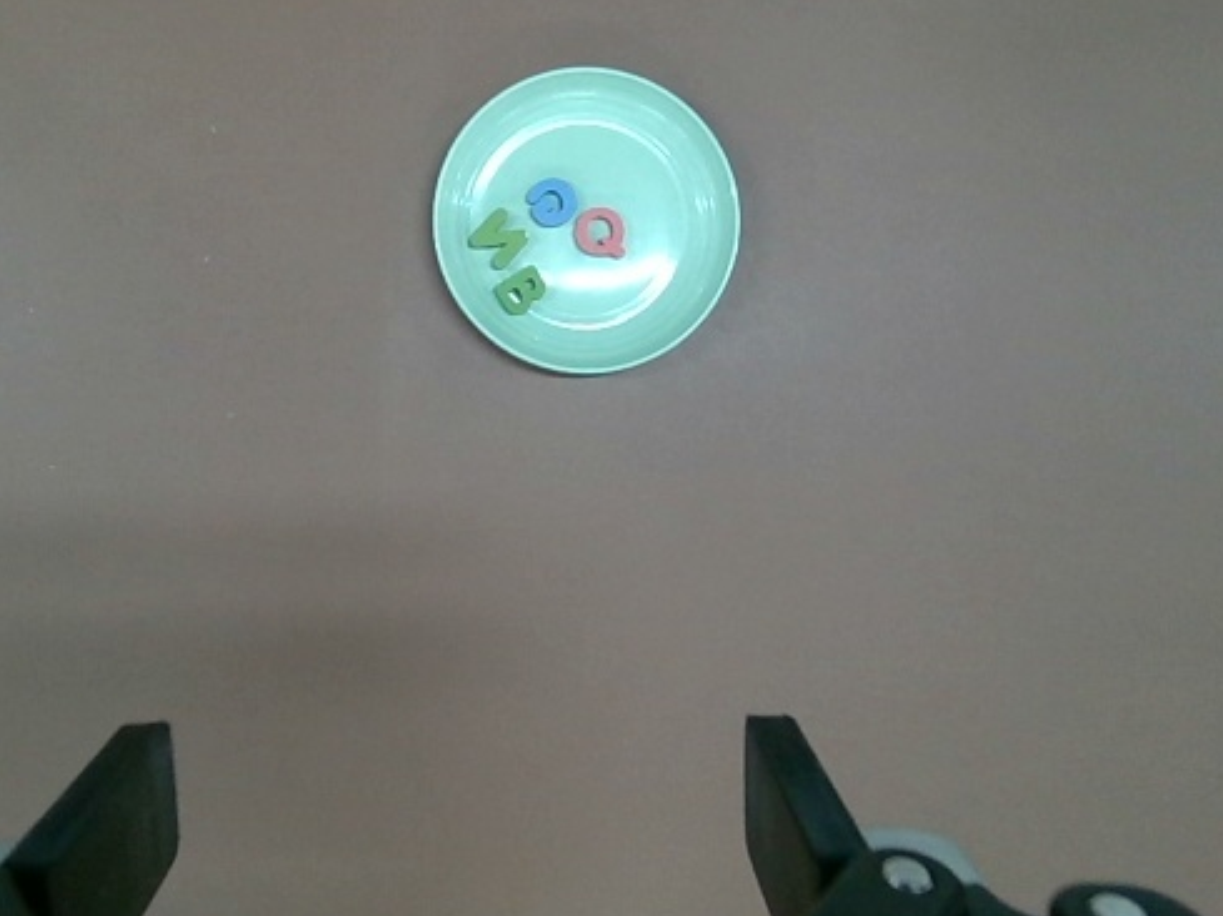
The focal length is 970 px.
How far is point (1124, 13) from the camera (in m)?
0.651
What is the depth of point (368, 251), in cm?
64.3
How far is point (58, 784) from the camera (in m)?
0.637
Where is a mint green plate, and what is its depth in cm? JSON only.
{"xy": [593, 146], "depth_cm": 63.9}
